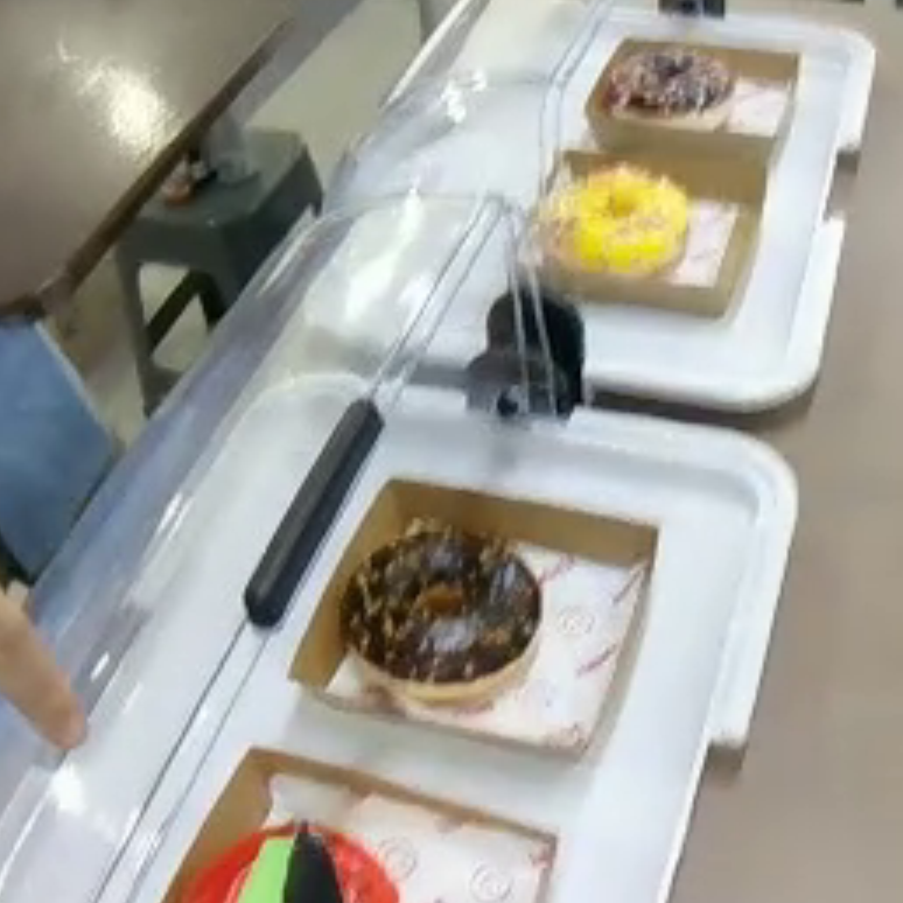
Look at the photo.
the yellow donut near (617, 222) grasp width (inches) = 3
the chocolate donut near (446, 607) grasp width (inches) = 4
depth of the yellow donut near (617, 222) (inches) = 30
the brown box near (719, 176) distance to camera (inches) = 33
